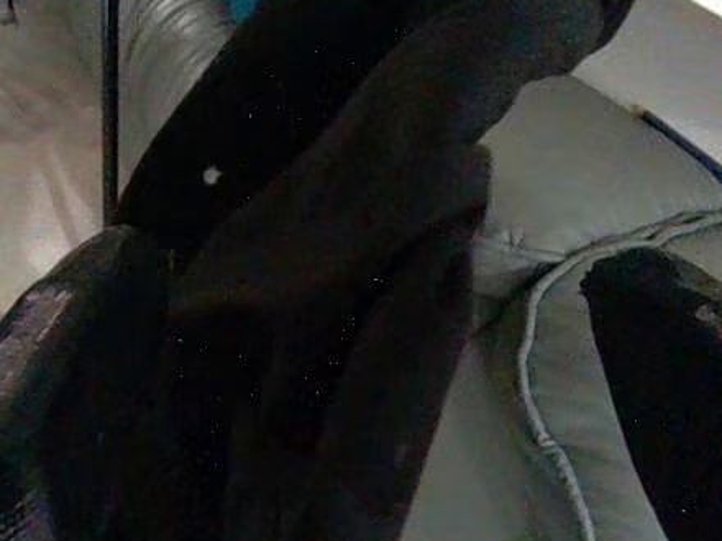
> Checking: how far is the spot at (x=89, y=390) from my camera right now? Measure in mm.
70
> Report the depth value at the spot at (x=655, y=212). Measure in mm.
526
> Camera distance of the spot at (x=110, y=323)? Measure in mm.
77
> how far the spot at (x=74, y=474) from the spot at (x=89, y=390)
Measure in mm.
9
> Compare the depth of the spot at (x=635, y=395) and the spot at (x=655, y=238); which is closer to the camera?
spot at (x=635, y=395)
> Not the pixel distance, the real one: how far is the spot at (x=635, y=395) from the spot at (x=110, y=323)? Measure in mm.
71
> What is the depth value of the spot at (x=20, y=330)? Measure in mm.
67
> Estimate the distance that separates the spot at (x=20, y=330) and the spot at (x=655, y=212). Measure in mm.
531
